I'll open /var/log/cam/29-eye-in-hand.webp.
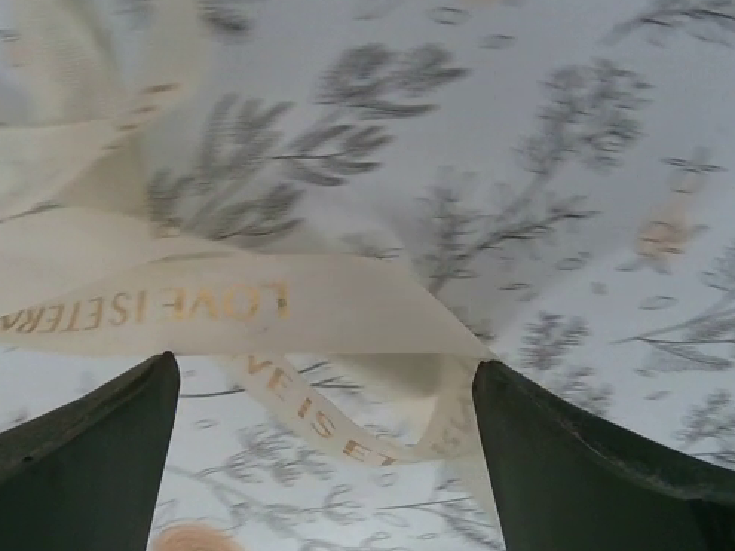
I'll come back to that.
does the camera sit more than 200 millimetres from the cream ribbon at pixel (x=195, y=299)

No.

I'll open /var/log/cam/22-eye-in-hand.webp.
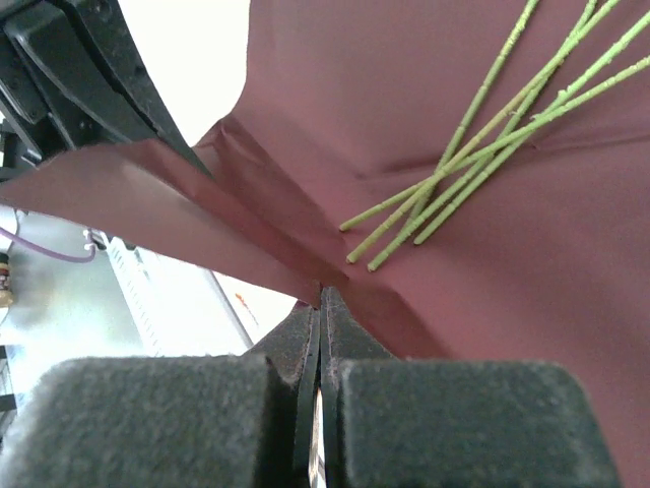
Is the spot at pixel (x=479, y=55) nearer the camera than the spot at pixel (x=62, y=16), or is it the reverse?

The spot at pixel (x=62, y=16).

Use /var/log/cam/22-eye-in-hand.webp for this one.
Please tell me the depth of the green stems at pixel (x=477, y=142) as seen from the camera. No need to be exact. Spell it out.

Two hundred seventy-five millimetres.

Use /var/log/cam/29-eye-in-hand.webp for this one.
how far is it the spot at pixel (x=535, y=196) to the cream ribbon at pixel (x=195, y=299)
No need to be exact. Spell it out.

Ninety-two millimetres.

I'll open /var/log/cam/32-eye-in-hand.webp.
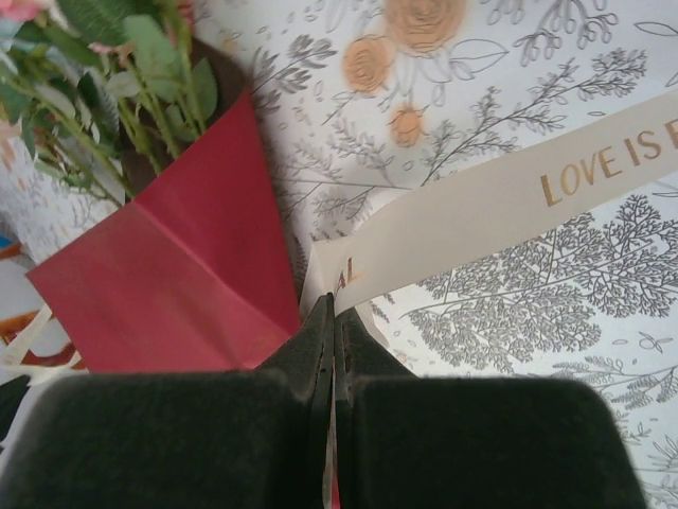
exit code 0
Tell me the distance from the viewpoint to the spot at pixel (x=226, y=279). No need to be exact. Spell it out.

Two hundred eighty-five millimetres.

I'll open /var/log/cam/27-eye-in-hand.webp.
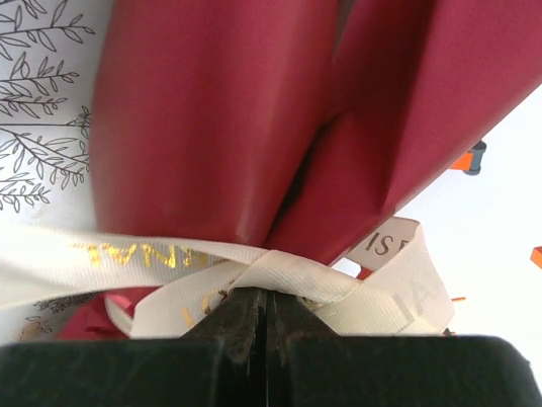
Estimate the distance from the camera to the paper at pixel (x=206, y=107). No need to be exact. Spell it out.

One hundred millimetres.

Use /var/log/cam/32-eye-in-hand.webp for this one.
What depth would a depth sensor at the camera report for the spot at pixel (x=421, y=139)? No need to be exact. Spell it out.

Two hundred nineteen millimetres.

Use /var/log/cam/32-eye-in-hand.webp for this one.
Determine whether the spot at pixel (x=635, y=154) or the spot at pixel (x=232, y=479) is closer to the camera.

The spot at pixel (x=232, y=479).

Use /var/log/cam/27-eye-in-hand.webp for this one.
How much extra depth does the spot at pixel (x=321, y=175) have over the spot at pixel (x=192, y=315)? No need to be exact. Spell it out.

Twenty millimetres.

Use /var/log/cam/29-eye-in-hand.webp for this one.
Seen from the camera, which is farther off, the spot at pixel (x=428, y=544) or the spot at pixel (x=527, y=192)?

The spot at pixel (x=428, y=544).

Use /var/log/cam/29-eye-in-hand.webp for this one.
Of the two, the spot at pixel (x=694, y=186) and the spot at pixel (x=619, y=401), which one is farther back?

The spot at pixel (x=619, y=401).

